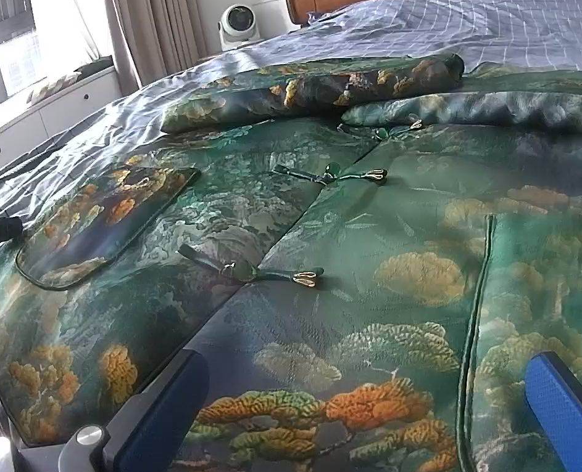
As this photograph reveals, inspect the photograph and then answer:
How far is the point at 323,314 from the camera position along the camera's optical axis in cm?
13.8

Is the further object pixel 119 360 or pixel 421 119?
pixel 421 119

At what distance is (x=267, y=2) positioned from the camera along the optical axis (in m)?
1.973

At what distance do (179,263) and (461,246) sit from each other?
0.133m

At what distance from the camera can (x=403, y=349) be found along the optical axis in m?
0.117

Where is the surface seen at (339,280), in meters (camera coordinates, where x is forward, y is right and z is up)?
(0.150, 0.019, -0.018)

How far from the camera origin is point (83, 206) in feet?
0.941

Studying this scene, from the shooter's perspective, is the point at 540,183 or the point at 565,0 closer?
the point at 540,183

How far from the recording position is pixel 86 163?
478mm

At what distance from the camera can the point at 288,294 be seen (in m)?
0.150

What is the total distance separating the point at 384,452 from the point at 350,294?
64mm

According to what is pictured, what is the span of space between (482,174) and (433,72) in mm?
148

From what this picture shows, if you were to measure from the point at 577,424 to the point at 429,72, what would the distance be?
30.5 cm

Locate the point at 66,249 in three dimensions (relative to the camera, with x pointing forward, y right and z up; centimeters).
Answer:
(23.3, -15.9, -0.8)

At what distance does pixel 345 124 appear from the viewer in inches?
13.06

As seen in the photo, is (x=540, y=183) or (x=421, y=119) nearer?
(x=540, y=183)

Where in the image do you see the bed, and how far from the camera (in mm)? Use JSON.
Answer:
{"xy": [576, 18], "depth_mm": 978}

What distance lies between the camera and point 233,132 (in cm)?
35.3
